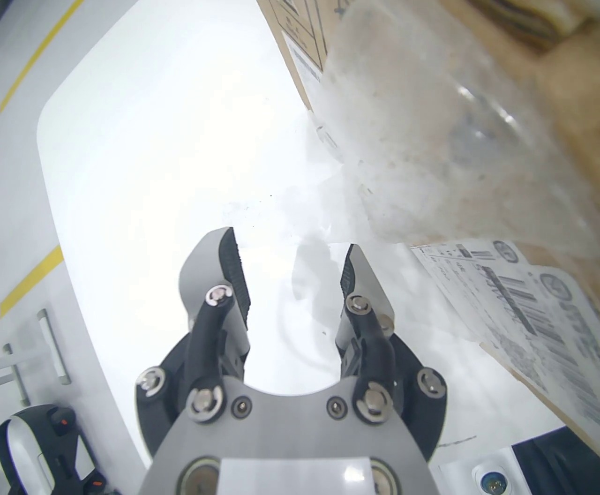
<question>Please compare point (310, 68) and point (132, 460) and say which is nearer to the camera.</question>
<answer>Point (310, 68)</answer>
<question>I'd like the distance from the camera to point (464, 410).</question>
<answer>0.167 m</answer>
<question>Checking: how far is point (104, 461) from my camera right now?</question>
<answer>1.161 m</answer>
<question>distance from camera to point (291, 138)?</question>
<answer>0.200 m</answer>
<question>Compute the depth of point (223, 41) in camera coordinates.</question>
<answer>0.215 m</answer>
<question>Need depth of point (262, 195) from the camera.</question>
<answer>0.209 m</answer>
